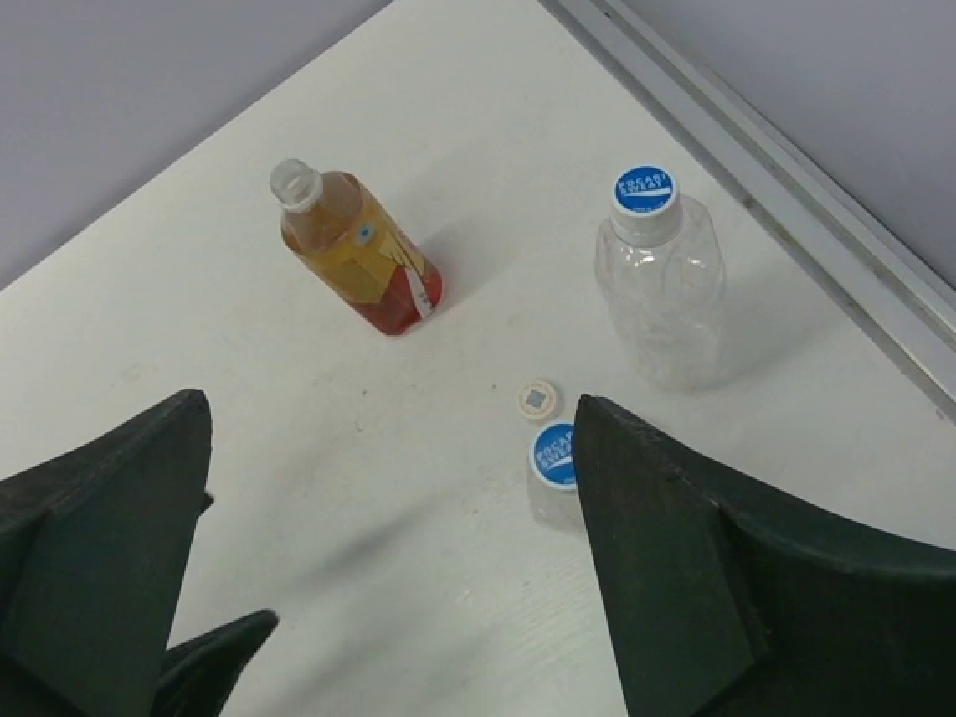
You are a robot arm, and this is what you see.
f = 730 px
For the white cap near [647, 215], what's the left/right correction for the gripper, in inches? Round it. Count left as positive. -4
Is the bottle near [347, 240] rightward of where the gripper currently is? no
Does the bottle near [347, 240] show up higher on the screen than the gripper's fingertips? yes
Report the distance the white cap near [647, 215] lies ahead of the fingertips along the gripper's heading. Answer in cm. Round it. 15
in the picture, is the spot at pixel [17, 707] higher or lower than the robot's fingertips lower
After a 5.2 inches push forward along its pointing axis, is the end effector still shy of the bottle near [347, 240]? yes
